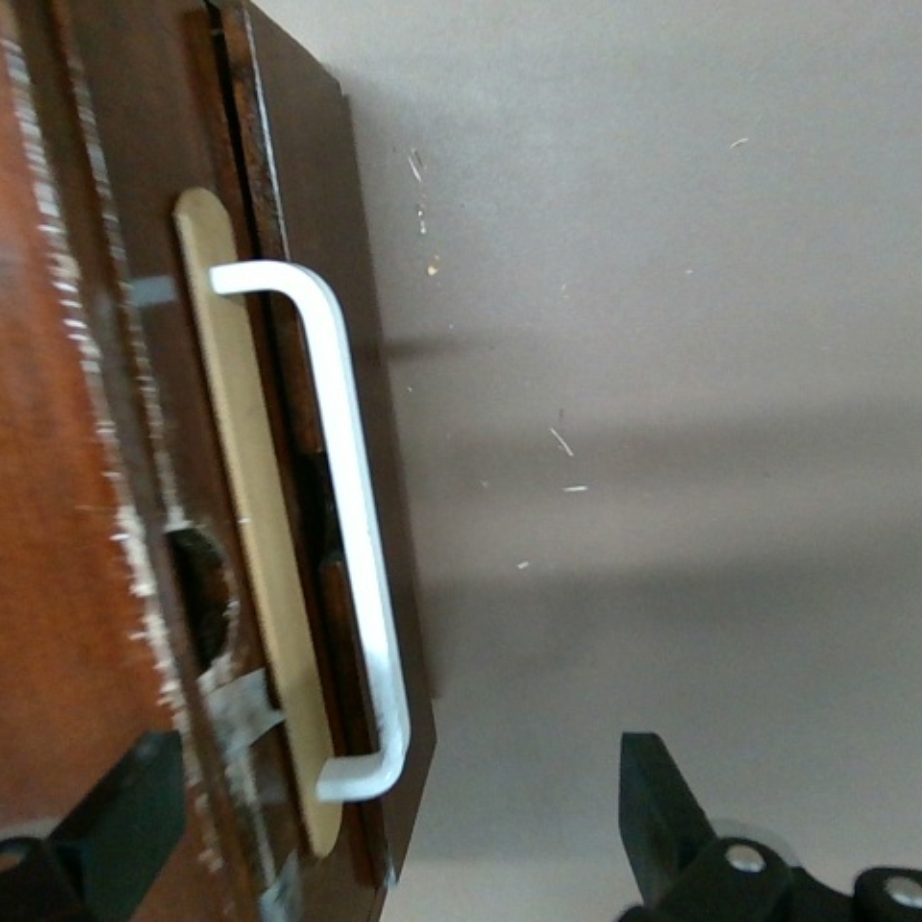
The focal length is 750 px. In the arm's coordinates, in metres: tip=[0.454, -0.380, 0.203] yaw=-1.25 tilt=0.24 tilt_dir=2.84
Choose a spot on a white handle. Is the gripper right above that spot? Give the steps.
White handle: at (348, 776)
Where the gripper would land: (488, 476)
Gap right in the picture ≈ -0.029 m
Gap up in the picture ≈ -0.050 m
Picture right, in the arm's axes = (cos(yaw), sin(yaw)) = (cos(-1.25), sin(-1.25)) = (0.315, -0.949)
Picture up, in the arm's axes = (-sin(yaw), cos(yaw)) = (0.949, 0.315)
Move = gap right × picture right + gap up × picture up = -0.029 × (0.315, -0.949) + (-0.050) × (0.949, 0.315) = (-0.057, 0.012) m
Target = tip + move = (0.454, -0.380) + (-0.057, 0.012) = (0.397, -0.368) m
Length of the move = √((-0.057)² + 0.012²) = 0.058 m
Lined up (within 0.02 m)? 0.058 ≥ 0.02, so no
